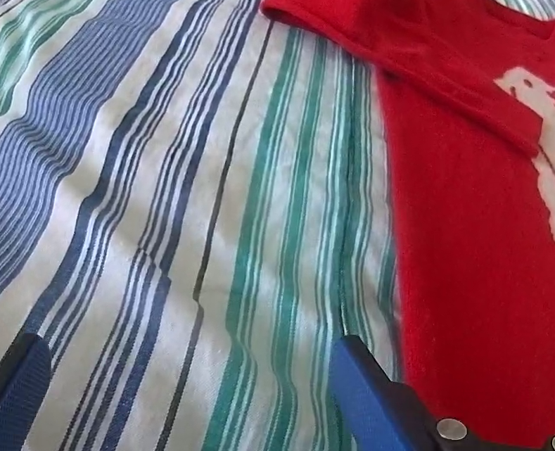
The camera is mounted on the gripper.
[request] Please give distance of point x=470, y=413 from the striped bed at x=80, y=152. Report lengths in metres. Answer in a sentence.
[reply] Going straight from point x=470, y=413 to the striped bed at x=80, y=152 covers 0.207 meters.
[request] Tell me how far into the scene point x=60, y=406 sits, measured from the camera. Report lengths in metres. Answer in a sentence.
[reply] The camera sees point x=60, y=406 at a depth of 0.115 meters.
[request] I'd like the distance from the camera to the striped bed at x=80, y=152. Report lengths in metres. Answer in a sentence.
[reply] In this image, the depth of the striped bed at x=80, y=152 is roughly 0.190 meters.
[request] How far back from the lens is point x=489, y=209 in metres? Answer in a sentence.
[reply] Point x=489, y=209 appears at a camera distance of 0.215 meters.
[request] Tell me the distance from the camera to point x=406, y=444. Report lengths in metres. Answer in a sentence.
[reply] The camera's distance to point x=406, y=444 comes out to 0.073 meters.
[request] Looking at this photo, what's the depth of point x=470, y=413 in metres? Answer in a sentence.
[reply] From the viewpoint of this photo, point x=470, y=413 is 0.148 meters away.
[request] Is point x=463, y=134 nearer than 0.5 meters to the camera or not? (yes/no)
[reply] yes
